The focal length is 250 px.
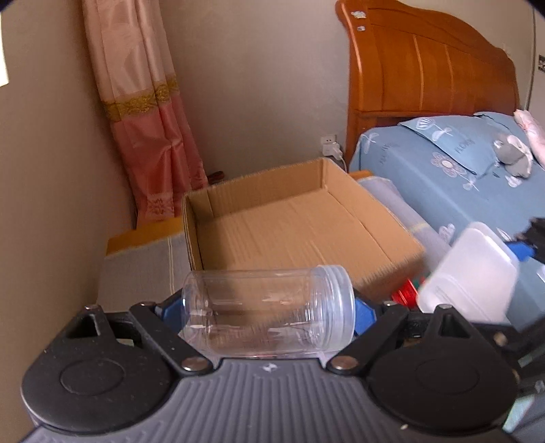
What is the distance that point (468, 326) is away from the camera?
66 millimetres

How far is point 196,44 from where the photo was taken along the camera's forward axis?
0.734 meters

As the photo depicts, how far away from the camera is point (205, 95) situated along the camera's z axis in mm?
875

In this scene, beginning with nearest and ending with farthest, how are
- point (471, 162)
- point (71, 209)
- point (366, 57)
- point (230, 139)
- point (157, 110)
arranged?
1. point (71, 209)
2. point (157, 110)
3. point (471, 162)
4. point (366, 57)
5. point (230, 139)

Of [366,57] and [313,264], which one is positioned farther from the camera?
[366,57]

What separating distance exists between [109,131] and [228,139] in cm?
52.3

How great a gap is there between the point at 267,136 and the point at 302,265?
0.876 m

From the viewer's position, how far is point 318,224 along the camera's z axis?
15.14 inches

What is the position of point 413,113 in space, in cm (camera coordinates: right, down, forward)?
(65.4, -52.5, 94.0)

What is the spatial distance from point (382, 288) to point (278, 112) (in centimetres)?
94.9

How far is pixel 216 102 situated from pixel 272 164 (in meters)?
0.401

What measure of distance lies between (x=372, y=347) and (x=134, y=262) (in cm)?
39.1

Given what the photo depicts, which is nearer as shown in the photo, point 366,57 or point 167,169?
point 167,169

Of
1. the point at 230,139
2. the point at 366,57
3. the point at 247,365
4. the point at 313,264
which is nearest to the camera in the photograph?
the point at 247,365

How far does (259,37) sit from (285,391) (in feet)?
3.506

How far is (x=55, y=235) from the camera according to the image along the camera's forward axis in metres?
0.304

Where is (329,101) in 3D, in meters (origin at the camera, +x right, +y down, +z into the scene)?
(0.270, -0.581, 1.033)

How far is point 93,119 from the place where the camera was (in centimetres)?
49.9

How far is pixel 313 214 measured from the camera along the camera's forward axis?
15.86 inches

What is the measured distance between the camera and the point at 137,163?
2.206 feet

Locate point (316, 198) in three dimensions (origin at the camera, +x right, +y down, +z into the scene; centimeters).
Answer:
(8.1, -5.3, 43.3)

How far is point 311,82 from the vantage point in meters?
0.957

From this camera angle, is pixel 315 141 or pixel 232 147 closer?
pixel 232 147
